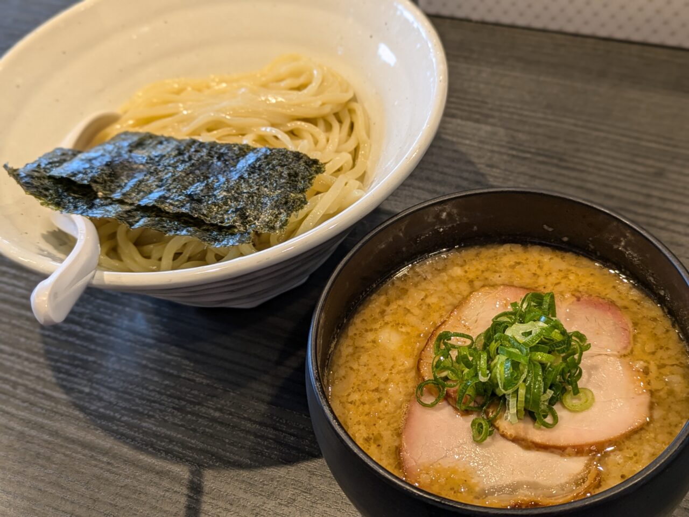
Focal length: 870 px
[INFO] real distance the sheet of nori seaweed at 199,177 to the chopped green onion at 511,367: 16.9 cm
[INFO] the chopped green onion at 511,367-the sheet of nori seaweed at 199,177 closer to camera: the chopped green onion
